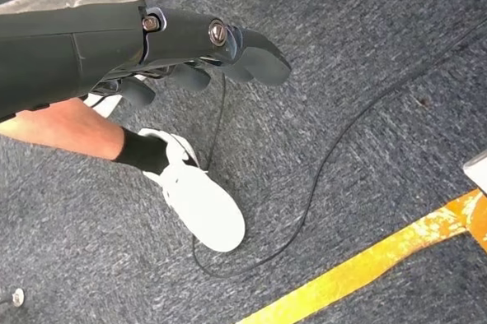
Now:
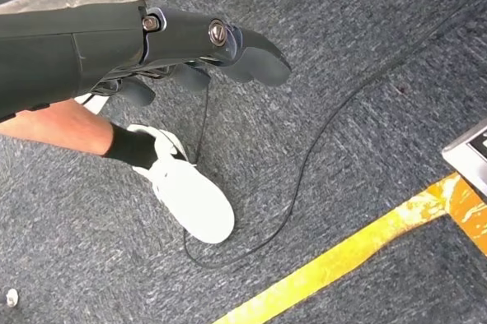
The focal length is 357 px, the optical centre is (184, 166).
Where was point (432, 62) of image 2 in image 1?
[455, 73]
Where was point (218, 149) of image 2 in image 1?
[230, 155]
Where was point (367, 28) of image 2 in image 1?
[387, 36]
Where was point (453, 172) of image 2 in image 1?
[475, 188]
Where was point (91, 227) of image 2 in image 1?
[98, 229]
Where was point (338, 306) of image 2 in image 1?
[350, 321]
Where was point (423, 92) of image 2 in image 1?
[445, 104]
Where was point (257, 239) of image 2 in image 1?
[268, 249]
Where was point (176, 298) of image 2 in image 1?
[183, 306]
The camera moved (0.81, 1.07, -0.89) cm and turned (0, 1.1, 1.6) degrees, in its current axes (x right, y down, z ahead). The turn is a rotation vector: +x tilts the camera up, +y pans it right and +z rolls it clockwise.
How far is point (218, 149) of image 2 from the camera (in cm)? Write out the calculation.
Same point in image 1: (230, 155)
Lens distortion: small
Without the rotation = (230, 155) rotated by (0, -1.1, -1.6) degrees = (223, 154)
Shift in x = 223 - 218 = 5 px, too small to triangulate
Estimated depth ~ 70.6 cm
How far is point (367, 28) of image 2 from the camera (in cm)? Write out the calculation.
Same point in image 1: (387, 36)
Lens distortion: small
Without the rotation = (387, 36) rotated by (0, -1.1, -1.6) degrees = (374, 32)
Shift in x = 374 - 367 = 7 px, too small to triangulate
Estimated depth ~ 59.8 cm
